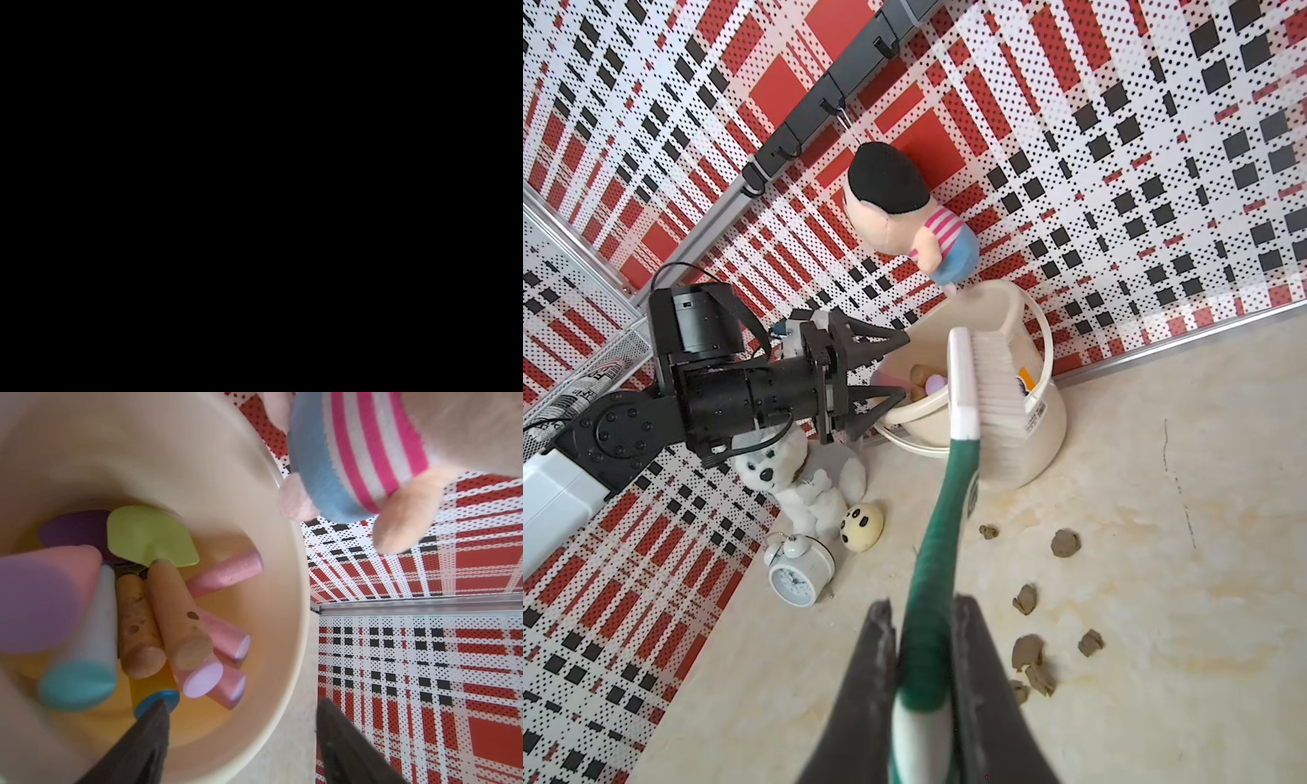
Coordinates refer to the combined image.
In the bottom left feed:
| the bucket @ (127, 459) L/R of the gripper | Left |
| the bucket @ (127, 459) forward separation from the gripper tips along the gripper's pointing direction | 9.9 centimeters |
